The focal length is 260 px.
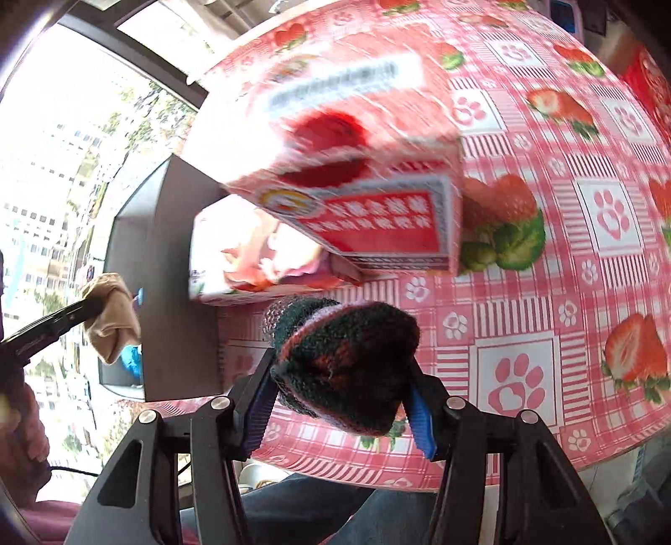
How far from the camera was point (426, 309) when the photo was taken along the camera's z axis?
0.17 metres

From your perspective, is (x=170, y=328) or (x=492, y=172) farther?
(x=170, y=328)

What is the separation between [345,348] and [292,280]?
87 millimetres

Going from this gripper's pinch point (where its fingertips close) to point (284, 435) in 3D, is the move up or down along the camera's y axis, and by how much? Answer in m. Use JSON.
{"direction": "down", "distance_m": 0.091}

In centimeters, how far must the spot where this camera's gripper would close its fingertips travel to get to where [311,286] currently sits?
6.6

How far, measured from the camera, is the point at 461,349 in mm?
158

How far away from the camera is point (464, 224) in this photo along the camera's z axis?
171 millimetres

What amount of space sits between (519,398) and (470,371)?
0.04 m

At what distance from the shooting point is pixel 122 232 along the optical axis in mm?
332

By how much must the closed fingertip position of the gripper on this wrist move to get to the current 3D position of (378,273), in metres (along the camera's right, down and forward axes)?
(0.030, -0.045, 0.061)

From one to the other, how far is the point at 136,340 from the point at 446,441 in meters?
0.26

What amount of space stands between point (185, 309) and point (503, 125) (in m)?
0.37

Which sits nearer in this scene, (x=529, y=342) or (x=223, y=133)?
(x=529, y=342)

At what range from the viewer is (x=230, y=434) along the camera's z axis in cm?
6.4

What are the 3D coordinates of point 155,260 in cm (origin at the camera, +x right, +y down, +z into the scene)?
(-19.2, -2.6, 22.3)

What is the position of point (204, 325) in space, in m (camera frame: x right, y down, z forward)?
(-0.150, 0.046, 0.263)

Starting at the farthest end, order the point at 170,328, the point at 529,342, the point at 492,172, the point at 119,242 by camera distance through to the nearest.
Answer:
the point at 119,242 > the point at 170,328 > the point at 492,172 > the point at 529,342

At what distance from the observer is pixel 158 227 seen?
23.0 cm

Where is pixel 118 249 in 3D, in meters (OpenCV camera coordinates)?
(-0.379, -0.061, 0.323)

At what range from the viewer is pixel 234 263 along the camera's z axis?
17.4 cm

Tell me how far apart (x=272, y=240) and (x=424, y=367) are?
0.13 m

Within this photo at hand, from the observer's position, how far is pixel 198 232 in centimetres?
20.3

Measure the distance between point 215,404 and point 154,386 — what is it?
19.2 cm

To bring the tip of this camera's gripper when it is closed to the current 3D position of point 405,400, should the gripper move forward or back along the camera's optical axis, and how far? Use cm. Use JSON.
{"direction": "back", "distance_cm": 3.6}

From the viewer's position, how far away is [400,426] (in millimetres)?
163

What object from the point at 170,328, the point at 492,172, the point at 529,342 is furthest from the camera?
the point at 170,328

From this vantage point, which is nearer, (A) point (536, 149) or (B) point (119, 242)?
(A) point (536, 149)
